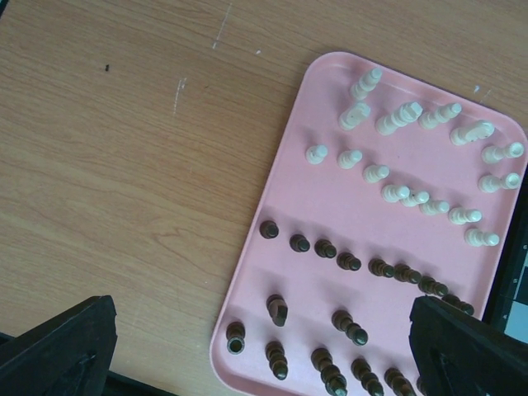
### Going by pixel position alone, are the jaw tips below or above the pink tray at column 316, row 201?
Below.

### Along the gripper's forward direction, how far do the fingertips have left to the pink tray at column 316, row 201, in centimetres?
18.9

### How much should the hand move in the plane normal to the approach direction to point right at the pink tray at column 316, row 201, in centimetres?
4.7 right, 5.1 down

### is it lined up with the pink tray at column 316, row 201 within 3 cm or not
No.

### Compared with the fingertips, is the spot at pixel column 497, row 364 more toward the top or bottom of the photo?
Bottom.

